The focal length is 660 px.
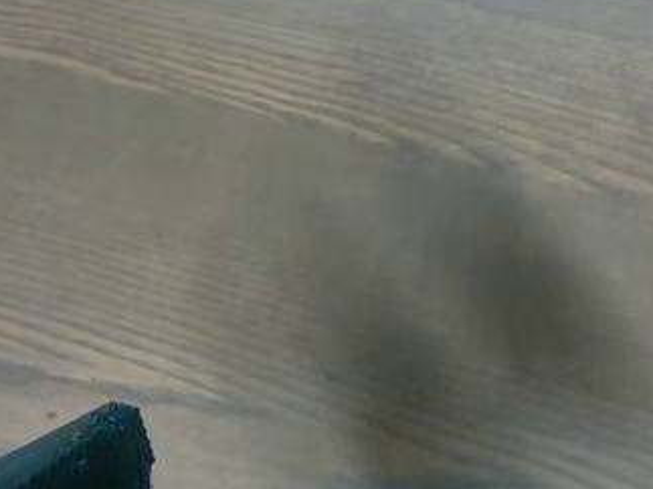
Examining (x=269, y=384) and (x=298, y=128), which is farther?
(x=298, y=128)

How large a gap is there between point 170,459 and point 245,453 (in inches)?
1.42

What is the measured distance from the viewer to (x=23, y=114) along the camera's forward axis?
1.518 ft

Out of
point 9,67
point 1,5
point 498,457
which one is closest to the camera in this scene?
point 498,457

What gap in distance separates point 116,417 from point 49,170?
0.37 metres

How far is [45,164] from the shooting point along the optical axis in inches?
17.37

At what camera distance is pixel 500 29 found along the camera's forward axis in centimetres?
46.4

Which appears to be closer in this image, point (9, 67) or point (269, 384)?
point (269, 384)

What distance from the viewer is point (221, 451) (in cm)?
34.6

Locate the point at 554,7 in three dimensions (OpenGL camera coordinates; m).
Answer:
(0.173, 0.182, -0.471)

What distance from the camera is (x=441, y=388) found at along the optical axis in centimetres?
34.7

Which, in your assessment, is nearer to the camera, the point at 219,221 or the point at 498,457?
the point at 498,457

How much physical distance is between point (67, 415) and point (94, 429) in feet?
0.96

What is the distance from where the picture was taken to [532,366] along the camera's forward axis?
34.7 cm

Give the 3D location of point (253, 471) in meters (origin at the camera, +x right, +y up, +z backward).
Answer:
(-0.034, -0.111, -0.339)

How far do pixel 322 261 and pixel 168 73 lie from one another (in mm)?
183

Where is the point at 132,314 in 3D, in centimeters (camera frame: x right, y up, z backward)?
(-10.3, -3.7, -38.7)

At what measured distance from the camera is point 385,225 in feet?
1.30

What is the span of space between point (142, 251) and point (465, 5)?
0.29m

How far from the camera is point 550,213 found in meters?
0.39

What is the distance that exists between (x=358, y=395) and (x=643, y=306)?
169mm

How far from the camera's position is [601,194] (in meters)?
0.39

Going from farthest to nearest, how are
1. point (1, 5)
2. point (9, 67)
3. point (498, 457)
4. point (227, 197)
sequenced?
point (1, 5) → point (9, 67) → point (227, 197) → point (498, 457)
